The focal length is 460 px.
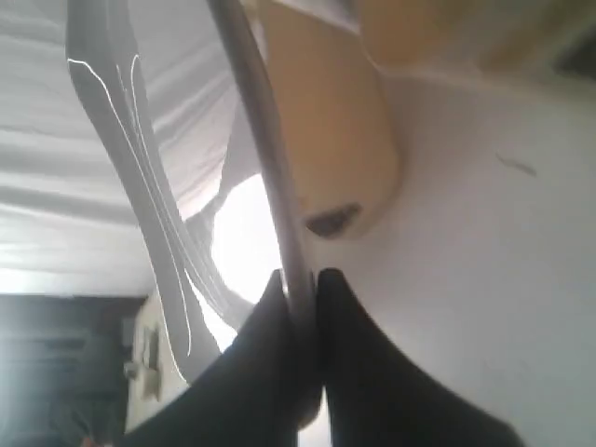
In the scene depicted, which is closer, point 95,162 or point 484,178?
point 484,178

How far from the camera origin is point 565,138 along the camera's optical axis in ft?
1.069

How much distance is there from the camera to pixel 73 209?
1.075 metres

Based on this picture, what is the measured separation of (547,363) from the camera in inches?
12.31

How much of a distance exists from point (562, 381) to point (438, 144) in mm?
226

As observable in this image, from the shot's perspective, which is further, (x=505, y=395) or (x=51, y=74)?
(x=51, y=74)

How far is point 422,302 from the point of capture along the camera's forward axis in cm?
43.1

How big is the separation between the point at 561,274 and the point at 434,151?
172mm

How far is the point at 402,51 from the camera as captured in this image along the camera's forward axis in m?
0.271

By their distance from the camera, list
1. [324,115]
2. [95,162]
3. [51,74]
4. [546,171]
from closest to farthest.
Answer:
[546,171] < [324,115] < [51,74] < [95,162]

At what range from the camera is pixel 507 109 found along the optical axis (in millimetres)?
375

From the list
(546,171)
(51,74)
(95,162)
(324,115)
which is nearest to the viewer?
(546,171)

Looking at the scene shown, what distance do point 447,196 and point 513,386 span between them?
0.540 ft

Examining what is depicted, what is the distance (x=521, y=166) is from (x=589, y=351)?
0.138m

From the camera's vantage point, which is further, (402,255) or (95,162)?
(95,162)

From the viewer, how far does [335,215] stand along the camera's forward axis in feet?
1.582

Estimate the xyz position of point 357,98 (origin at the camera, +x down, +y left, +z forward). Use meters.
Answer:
(-0.114, -0.064, 0.495)

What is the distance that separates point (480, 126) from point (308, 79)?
0.562ft

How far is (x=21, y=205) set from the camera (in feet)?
3.390

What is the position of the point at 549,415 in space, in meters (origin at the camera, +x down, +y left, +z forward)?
(0.140, -0.167, 0.306)

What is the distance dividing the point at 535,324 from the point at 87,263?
1.288m

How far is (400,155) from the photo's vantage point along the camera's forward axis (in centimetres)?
49.4

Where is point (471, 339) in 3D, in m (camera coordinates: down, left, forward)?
(0.109, -0.139, 0.370)
